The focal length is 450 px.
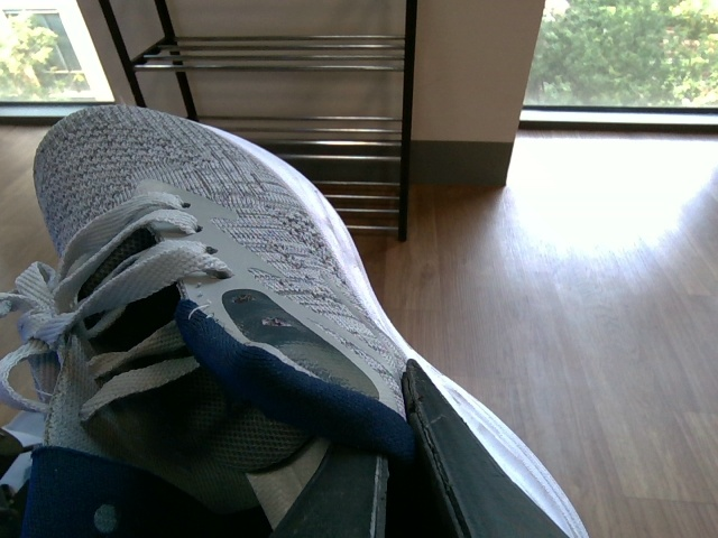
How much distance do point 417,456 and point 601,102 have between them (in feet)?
5.28

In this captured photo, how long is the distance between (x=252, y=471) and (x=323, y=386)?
3.0cm

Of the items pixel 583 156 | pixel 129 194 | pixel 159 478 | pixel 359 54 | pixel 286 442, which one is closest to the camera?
pixel 286 442

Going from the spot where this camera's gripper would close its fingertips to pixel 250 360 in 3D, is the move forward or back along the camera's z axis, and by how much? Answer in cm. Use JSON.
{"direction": "back", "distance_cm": 2.9}

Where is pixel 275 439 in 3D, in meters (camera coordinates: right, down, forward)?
(-0.016, 0.031, 0.083)

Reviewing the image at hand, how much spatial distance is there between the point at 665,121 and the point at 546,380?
1107 millimetres

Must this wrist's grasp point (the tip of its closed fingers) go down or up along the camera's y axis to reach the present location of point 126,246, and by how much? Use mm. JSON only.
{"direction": "up", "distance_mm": 31}

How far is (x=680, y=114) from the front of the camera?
54.20 inches

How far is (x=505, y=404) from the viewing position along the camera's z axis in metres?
0.68

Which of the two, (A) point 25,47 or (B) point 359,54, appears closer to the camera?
(B) point 359,54

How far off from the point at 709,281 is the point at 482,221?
18.02 inches

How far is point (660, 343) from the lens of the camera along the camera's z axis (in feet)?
2.50

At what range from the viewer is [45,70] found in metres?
1.45

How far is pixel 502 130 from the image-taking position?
1.06m

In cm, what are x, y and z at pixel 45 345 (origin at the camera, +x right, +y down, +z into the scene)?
(-9.0, 2.1, 12.7)

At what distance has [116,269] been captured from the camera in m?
0.12

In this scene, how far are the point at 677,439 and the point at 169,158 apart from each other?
768mm

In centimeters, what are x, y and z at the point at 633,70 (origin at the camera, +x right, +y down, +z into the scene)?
(81.4, -60.7, 131.3)

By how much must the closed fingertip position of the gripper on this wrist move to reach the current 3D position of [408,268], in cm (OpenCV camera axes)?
(9.3, -3.4, 80.1)

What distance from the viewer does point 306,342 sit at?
8.5 cm

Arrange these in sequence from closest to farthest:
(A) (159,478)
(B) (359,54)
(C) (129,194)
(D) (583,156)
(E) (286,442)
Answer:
(E) (286,442) < (A) (159,478) < (C) (129,194) < (B) (359,54) < (D) (583,156)

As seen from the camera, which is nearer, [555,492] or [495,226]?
[555,492]

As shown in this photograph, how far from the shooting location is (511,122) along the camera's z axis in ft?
3.42

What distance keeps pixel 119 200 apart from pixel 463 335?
69.0 centimetres

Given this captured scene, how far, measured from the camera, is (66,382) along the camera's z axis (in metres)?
0.12

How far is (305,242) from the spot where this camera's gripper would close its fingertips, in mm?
56

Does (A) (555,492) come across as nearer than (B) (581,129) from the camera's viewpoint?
Yes
